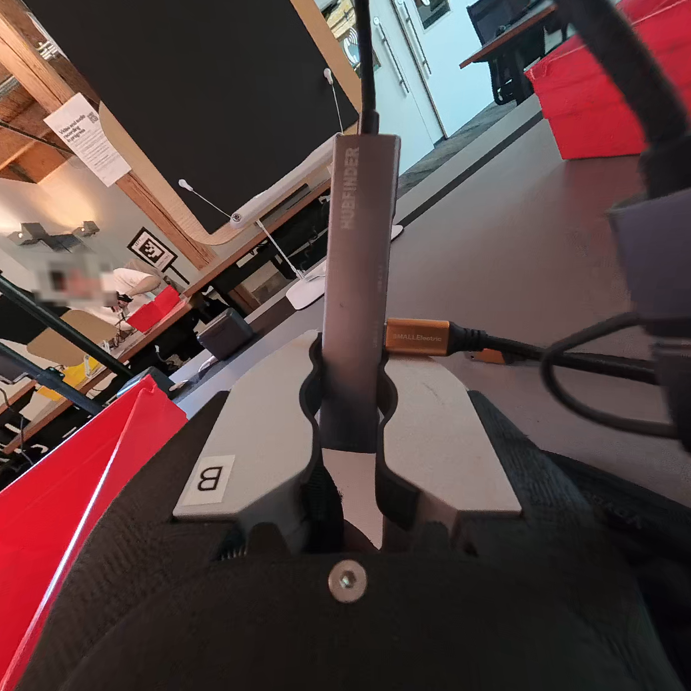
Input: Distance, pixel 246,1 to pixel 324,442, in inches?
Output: Around 24.2 in.
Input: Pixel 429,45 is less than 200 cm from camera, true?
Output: no
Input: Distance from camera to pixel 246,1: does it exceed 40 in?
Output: no
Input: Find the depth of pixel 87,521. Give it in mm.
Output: 145 mm from the camera.
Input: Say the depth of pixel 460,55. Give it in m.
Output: It's 4.393 m away.
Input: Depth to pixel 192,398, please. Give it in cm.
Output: Pixel 192,398 sits about 51.4 cm away.
